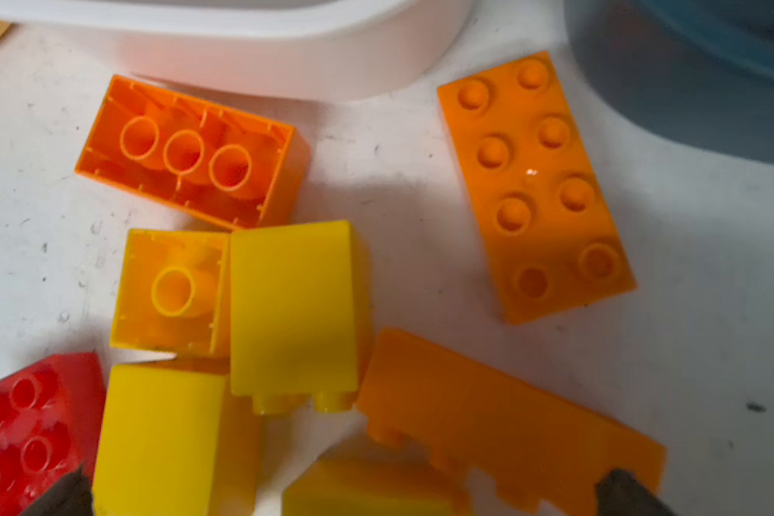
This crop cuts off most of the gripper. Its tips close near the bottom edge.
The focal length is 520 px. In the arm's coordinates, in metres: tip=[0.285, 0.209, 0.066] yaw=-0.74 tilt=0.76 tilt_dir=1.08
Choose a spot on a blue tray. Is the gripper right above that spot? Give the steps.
Blue tray: at (723, 58)
Going straight down, the gripper lands at: (381, 459)
Gap right in the image: about 0.068 m
Gap up in the image: about 0.070 m
Image right, in the arm's axes = (cos(yaw), sin(yaw)) = (cos(-0.74), sin(-0.74)) = (0.738, -0.674)
Image up, in the arm's axes = (-sin(yaw), cos(yaw)) = (0.674, 0.738)
Move = gap right * image right + gap up * image up = 0.068 * (0.738, -0.674) + 0.070 * (0.674, 0.738) = (0.097, 0.006) m
Goal = tip + move = (0.285, 0.209) + (0.097, 0.006) = (0.382, 0.215) m
Distance to move = sqrt(0.097^2 + 0.006^2) = 0.097 m
Lined up (within 0.02 m)? 0.097 >= 0.02, so no
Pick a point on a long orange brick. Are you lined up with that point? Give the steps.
Long orange brick: at (485, 421)
Going straight down, the gripper lands at: (381, 459)
Gap right in the image: about 0.025 m
Gap up in the image: about 0.011 m
Image right, in the arm's axes = (cos(yaw), sin(yaw)) = (cos(-0.74), sin(-0.74)) = (0.738, -0.674)
Image up, in the arm's axes = (-sin(yaw), cos(yaw)) = (0.674, 0.738)
Move = gap right * image right + gap up * image up = 0.025 * (0.738, -0.674) + 0.011 * (0.674, 0.738) = (0.026, -0.009) m
Goal = tip + move = (0.285, 0.209) + (0.026, -0.009) = (0.311, 0.200) m
Distance to move = sqrt(0.026^2 + (-0.009)^2) = 0.028 m
Lined up (within 0.02 m)? 0.028 >= 0.02, so no
